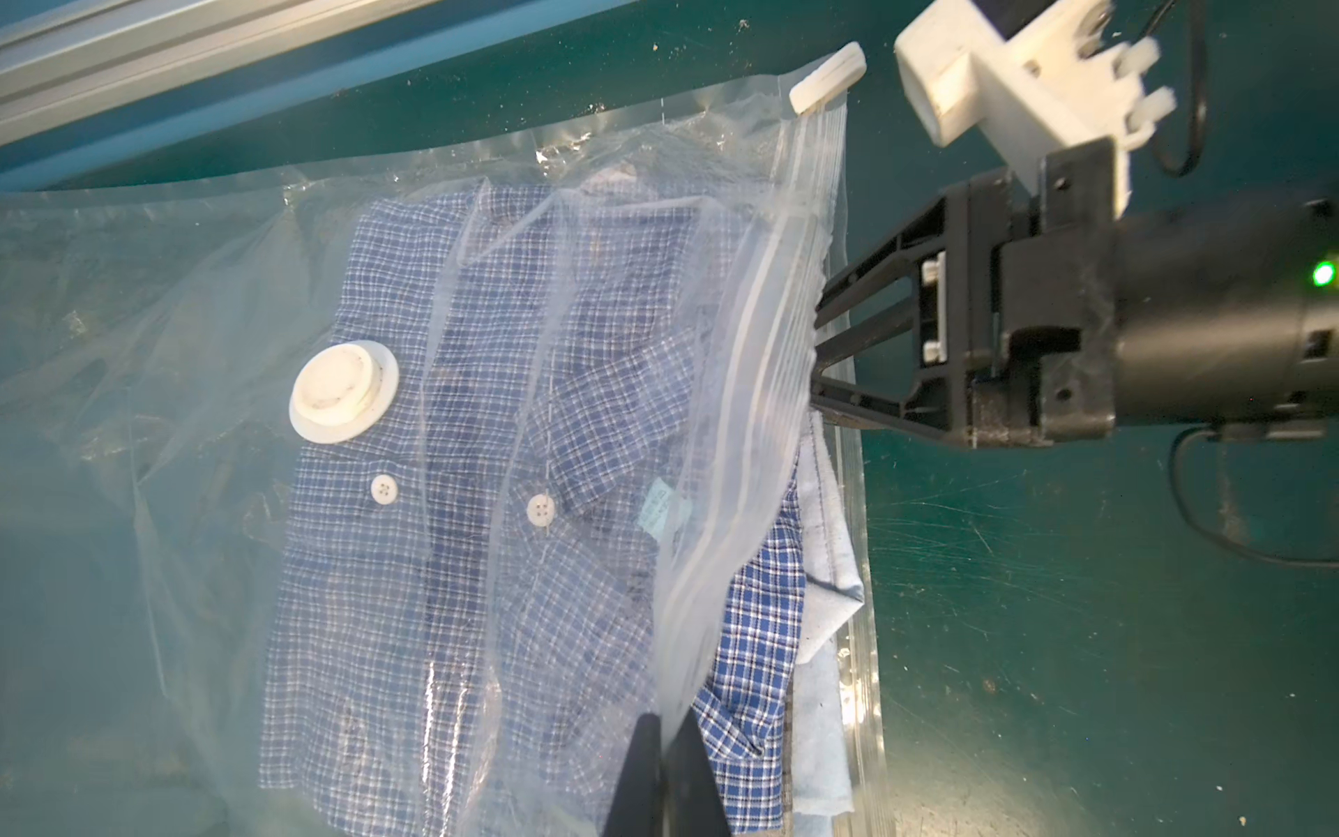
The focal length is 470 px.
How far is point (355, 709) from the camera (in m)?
0.210
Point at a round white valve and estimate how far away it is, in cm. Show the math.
Location: (346, 381)
Opposite edges: (318, 353), (367, 428)
Apparent span = sqrt((367 - 318)**2 + (428 - 353)**2) = 90 px
Physical span ~ 4.2 cm
Depth = focal length * physical span / apparent span = 470 * 4.2 / 90 = 21.9 cm
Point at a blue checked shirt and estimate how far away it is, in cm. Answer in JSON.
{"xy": [462, 684], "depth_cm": 20.4}
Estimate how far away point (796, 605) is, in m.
0.198
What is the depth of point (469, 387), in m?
0.233
